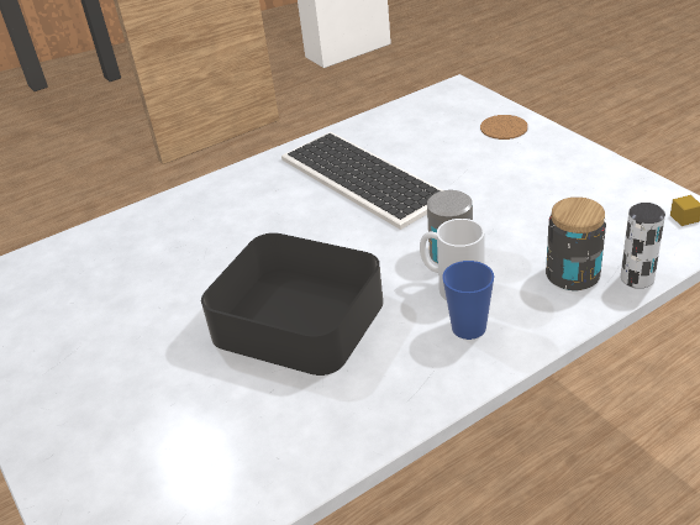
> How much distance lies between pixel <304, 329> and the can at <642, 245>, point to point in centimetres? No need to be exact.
53
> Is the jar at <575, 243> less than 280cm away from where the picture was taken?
Yes.
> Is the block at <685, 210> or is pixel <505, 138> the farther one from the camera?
pixel <505, 138>
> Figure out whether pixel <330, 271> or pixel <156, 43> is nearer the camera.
pixel <330, 271>
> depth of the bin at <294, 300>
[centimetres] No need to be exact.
136
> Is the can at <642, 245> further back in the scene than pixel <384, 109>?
No.
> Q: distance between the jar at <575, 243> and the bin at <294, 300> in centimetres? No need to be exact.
45
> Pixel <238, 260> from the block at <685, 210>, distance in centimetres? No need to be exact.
75
